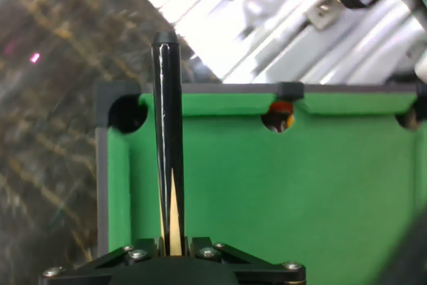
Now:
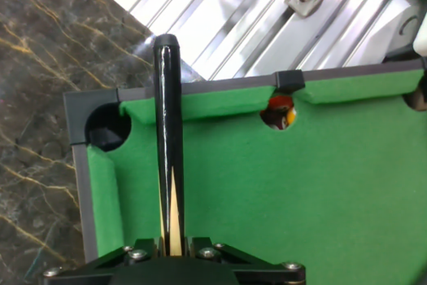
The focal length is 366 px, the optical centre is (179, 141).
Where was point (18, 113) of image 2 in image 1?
[52, 90]
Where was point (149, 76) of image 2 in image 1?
hidden
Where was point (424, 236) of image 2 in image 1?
[395, 242]
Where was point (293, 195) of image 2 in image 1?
[281, 191]
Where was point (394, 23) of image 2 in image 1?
[404, 44]
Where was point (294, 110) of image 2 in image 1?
[293, 116]
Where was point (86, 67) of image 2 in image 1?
[116, 55]
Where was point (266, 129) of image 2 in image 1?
[265, 131]
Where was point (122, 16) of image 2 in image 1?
[152, 12]
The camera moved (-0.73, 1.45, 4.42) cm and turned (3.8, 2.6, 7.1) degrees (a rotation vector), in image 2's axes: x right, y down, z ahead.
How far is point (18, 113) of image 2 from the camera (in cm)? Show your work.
In image 1: (52, 90)
Lens distortion: small
Without the rotation = (52, 90) rotated by (-3.8, -2.6, -7.1) degrees = (30, 131)
Shift in y = 131 - 113 = 18 px
Pixels from centre = 131 - 141 = -10 px
Depth = (focal length · move down - pixels from centre · move ahead) / shift = (366 · 1.45 - (-10) · 4.42) / 18 = (530.7 - (-44.2)) / 18 = 574.9 / 18 = 31.9 cm
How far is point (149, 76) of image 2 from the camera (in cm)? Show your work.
In image 1: hidden, so can't triangulate
Depth ≈ 34.8 cm
